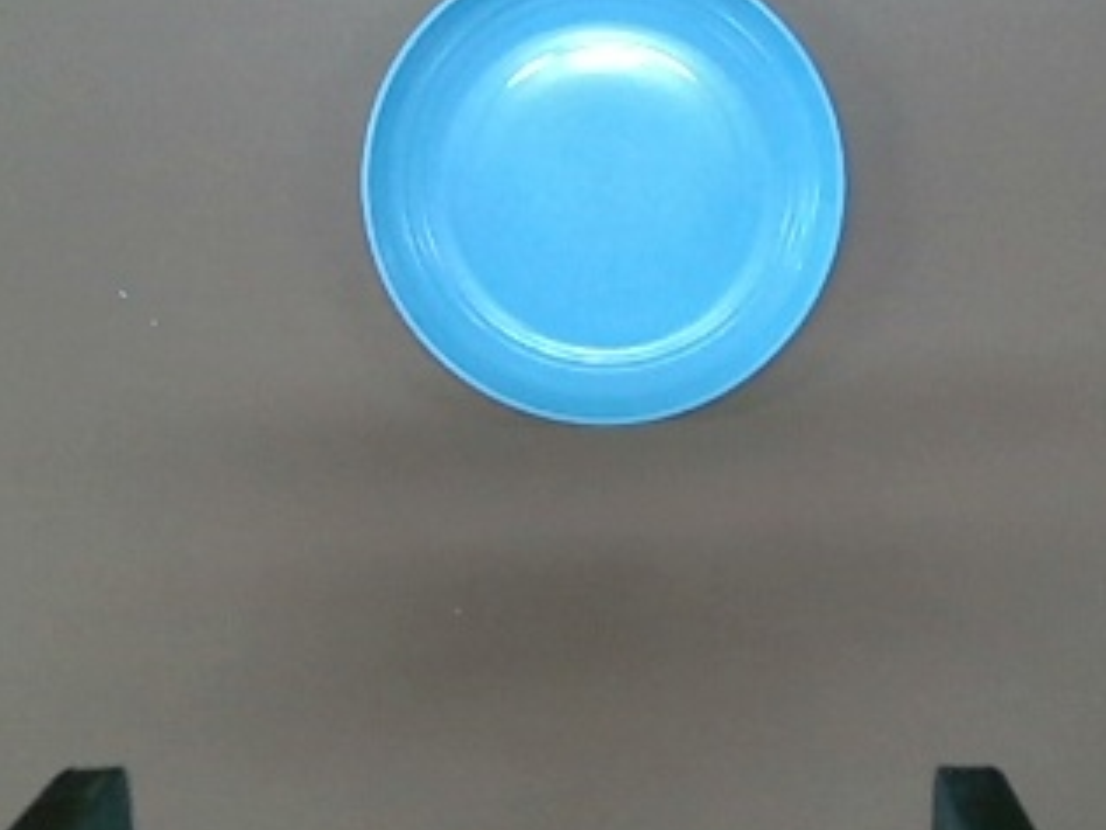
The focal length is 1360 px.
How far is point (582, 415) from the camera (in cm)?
56.9
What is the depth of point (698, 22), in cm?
55.6
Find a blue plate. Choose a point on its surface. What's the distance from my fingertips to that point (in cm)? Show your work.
Where the fingertips would meet: pixel (538, 798), depth ≈ 16.4 cm
Blue plate: pixel (600, 148), depth ≈ 57.0 cm
Forward = object depth - fingertip depth = 57.0 - 16.4 = 40.6 cm
Right of the fingertips ≈ 0.1 cm
Down from the fingertips ≈ -11.9 cm
Straight-line distance = √(forward² + right² + down²) = √(40.6² + 0.1² + (-11.9)²) = 42.3 cm
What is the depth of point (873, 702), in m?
0.61
